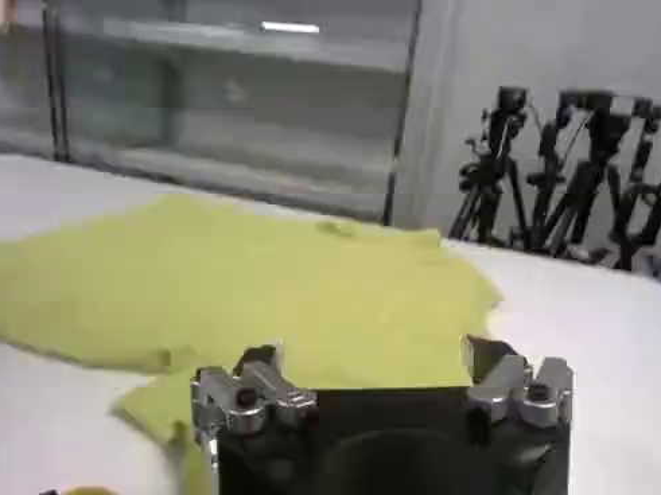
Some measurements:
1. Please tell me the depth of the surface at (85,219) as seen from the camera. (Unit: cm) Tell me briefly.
Depth: 50.8 centimeters.
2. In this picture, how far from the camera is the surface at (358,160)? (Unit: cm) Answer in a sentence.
It's about 124.1 centimeters away.
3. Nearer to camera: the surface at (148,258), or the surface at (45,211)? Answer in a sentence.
The surface at (148,258) is closer to the camera.
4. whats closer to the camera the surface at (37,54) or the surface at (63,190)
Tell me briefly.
The surface at (63,190).
